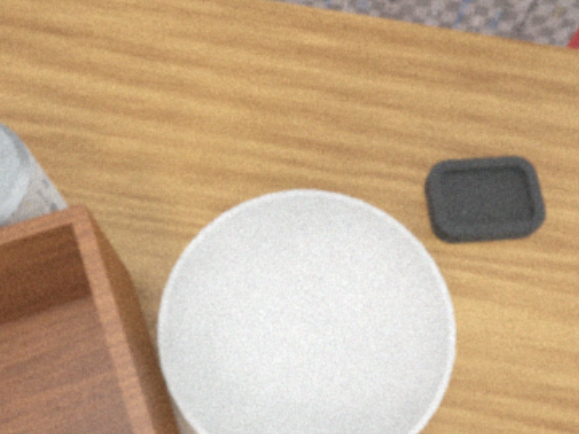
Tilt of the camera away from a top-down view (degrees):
24
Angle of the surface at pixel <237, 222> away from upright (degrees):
11
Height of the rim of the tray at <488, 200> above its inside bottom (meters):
0.008
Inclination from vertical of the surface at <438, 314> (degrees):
11
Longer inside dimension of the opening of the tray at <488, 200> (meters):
0.064
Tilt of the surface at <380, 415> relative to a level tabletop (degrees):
55
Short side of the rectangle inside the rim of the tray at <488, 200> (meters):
0.043
